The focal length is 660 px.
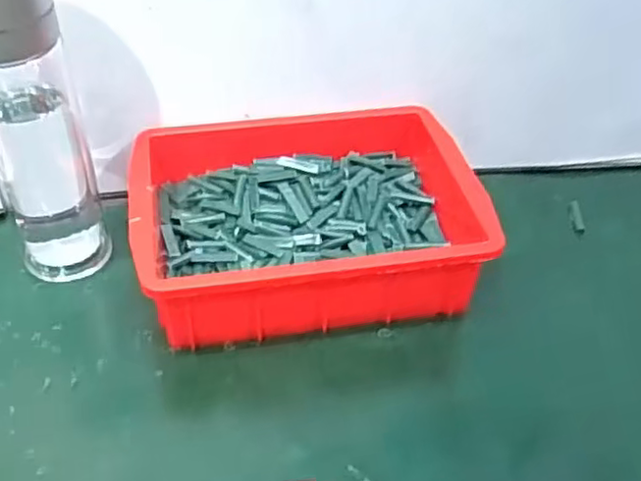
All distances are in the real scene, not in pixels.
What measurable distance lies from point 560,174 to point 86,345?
442 millimetres

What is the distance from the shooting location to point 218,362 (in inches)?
18.02

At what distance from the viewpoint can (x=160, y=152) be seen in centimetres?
54.9

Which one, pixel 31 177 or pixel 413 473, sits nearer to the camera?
pixel 413 473

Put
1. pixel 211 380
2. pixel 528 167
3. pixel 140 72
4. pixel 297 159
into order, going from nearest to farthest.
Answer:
pixel 211 380, pixel 140 72, pixel 297 159, pixel 528 167

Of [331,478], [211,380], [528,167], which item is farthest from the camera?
[528,167]

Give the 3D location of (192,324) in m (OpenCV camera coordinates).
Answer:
(-0.087, 0.057, 0.444)

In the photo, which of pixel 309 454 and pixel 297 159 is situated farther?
pixel 297 159

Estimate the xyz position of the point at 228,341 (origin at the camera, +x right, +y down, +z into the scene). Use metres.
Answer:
(-0.066, 0.072, 0.467)

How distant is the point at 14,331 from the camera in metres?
0.465

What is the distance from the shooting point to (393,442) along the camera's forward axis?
0.418 m

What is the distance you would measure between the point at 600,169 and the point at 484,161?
107 millimetres

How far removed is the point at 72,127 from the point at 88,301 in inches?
5.04

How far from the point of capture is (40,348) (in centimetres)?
45.4

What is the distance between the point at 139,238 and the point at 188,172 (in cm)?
12.7

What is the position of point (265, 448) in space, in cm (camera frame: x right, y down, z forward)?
(-3.5, 13.3, 41.6)

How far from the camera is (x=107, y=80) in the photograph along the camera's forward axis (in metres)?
0.507

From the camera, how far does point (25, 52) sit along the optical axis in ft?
1.304

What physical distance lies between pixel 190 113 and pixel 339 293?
0.200 m

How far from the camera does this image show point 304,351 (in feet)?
1.509

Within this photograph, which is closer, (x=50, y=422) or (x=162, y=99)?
(x=50, y=422)

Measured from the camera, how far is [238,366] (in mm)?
455

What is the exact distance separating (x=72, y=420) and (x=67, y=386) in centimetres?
2.8
